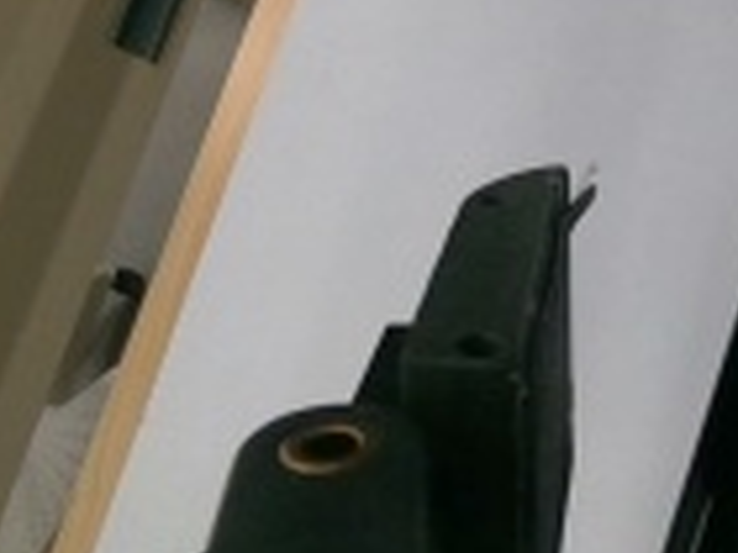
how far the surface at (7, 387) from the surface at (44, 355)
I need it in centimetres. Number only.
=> 5.2
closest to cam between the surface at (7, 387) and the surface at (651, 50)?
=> surface at (651, 50)
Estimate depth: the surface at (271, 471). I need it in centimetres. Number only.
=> 7.3
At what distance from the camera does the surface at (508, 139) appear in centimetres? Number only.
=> 28.5
